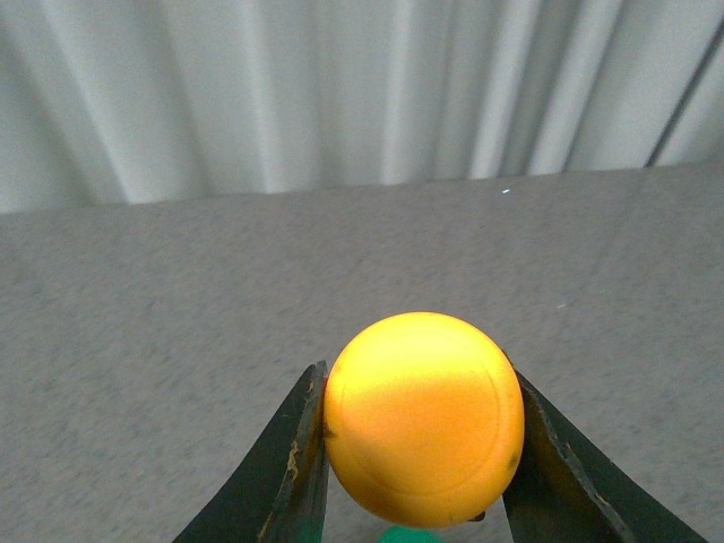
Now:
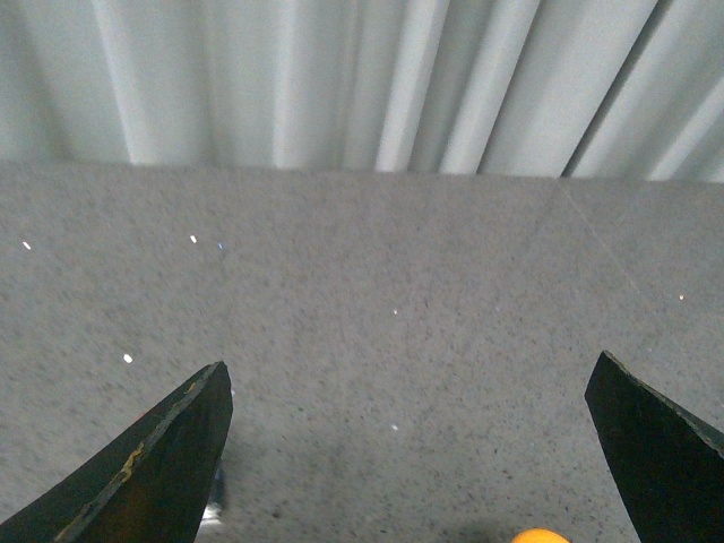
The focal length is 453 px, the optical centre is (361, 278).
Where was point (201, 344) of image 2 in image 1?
[353, 333]
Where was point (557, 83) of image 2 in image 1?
[638, 79]
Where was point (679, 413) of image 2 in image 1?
on the gripper
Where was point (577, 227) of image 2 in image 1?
[668, 213]
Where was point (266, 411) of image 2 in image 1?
hidden
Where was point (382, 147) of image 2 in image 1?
[475, 156]
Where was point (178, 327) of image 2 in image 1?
[331, 321]
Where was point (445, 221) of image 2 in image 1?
[540, 217]
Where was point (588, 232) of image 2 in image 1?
[680, 216]
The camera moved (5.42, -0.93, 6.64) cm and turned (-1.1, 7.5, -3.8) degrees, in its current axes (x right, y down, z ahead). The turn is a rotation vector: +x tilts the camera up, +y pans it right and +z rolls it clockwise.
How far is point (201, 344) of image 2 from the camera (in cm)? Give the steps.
Match in image 1: (353, 333)
Lens distortion: small
Without the rotation = (353, 333) rotated by (1.1, -7.5, 3.8) degrees = (290, 322)
Parallax in x = 290 − 201 = 89 px
Pixels from centre = 290 − 361 = -71 px
Depth = (focal length × move right − pixels from centre × move ahead) ÷ parallax = (453 × 5.42 − (-71) × 6.64) ÷ 89 = (2455.26 − (-471.44)) ÷ 89 = 2926.7 ÷ 89 = 32.9 cm
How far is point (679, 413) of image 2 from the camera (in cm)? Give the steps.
Match in image 1: it moves with the camera, so can't triangulate
Depth ≈ 8.0 cm
